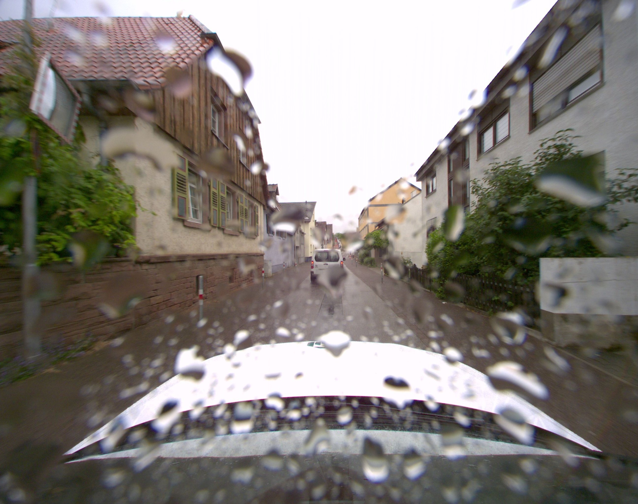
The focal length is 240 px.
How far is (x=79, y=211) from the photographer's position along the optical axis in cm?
335

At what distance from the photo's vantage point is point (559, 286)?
3751 millimetres

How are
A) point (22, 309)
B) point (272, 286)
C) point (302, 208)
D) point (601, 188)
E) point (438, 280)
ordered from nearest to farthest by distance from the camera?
1. point (22, 309)
2. point (601, 188)
3. point (438, 280)
4. point (272, 286)
5. point (302, 208)

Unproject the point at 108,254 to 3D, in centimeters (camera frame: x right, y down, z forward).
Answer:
(-334, 5, 371)

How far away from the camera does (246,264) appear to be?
1024 cm

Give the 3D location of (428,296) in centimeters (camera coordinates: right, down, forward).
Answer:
(345, 149, 786)

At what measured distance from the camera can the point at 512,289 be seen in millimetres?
4624

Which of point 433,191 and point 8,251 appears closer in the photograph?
point 8,251

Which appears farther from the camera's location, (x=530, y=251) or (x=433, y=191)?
(x=433, y=191)

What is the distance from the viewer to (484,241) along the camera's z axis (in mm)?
5517

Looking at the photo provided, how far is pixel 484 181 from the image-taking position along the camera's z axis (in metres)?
5.61

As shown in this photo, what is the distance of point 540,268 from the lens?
389cm

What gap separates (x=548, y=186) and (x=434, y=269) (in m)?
3.91

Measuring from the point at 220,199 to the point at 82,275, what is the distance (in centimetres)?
473

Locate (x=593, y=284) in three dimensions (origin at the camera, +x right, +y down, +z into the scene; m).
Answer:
(4.14, 0.51, 3.67)

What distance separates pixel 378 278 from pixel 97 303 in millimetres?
12012

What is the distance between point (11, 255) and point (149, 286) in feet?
8.06

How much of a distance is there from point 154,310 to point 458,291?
7.27 meters

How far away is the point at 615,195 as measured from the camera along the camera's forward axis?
3.58m

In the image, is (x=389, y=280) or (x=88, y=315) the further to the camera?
(x=389, y=280)

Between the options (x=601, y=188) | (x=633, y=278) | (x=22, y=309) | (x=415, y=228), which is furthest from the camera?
(x=415, y=228)

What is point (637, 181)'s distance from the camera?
3481 millimetres

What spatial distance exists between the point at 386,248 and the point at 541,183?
23491 mm
